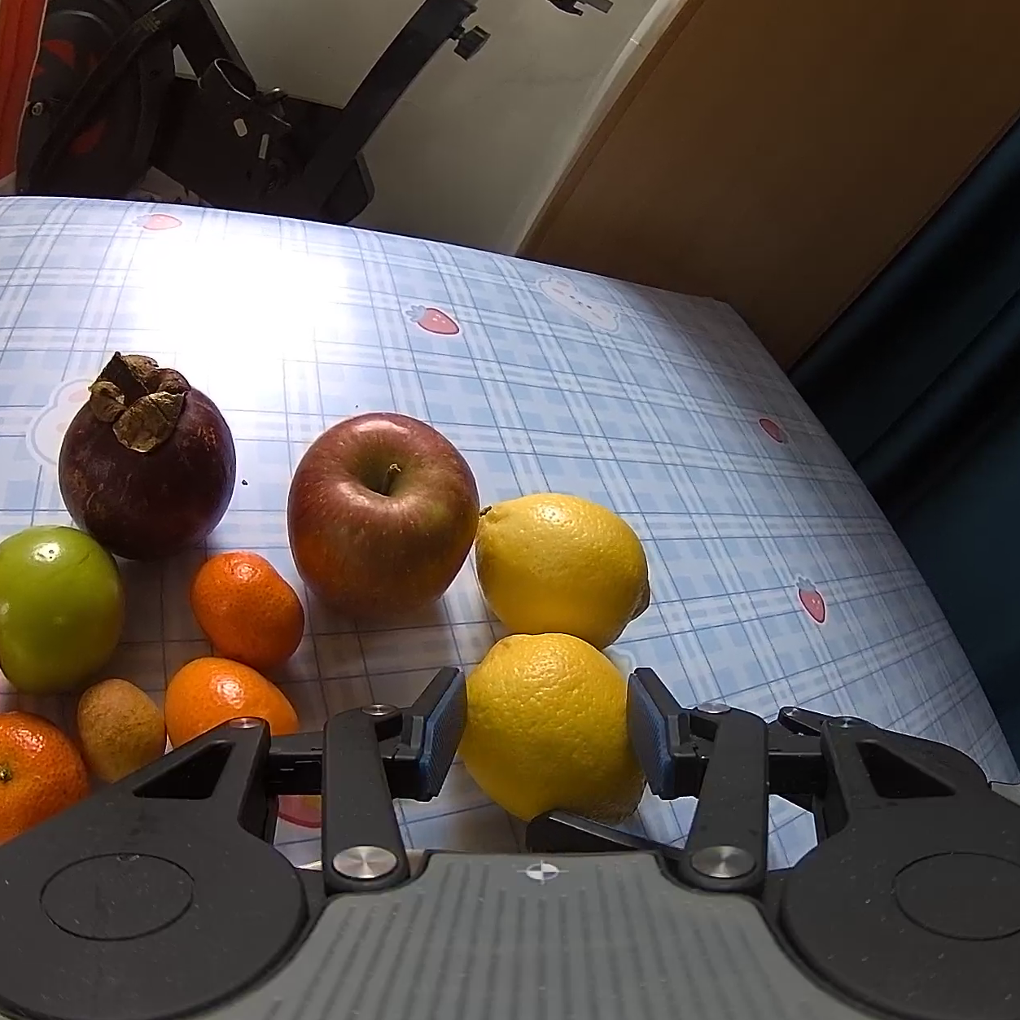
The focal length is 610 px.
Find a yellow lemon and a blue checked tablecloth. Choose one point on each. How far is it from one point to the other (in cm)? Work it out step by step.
Yellow lemon: at (551, 724), depth ~ 14.8 cm
Blue checked tablecloth: at (637, 411), depth ~ 36.6 cm
Gap across the image ~ 13.6 cm
Depth gap = 36.6 - 14.8 = 21.8 cm
Straight-line distance = sqrt(gap across the image**2 + depth gap**2) = sqrt(13.6**2 + 21.8**2) = 25.7 cm
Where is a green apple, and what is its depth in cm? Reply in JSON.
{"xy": [49, 605], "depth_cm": 11.1}
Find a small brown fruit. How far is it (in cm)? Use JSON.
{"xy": [121, 728], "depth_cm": 12.1}
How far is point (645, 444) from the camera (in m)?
0.349
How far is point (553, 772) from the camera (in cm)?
14.6
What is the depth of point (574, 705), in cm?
15.1
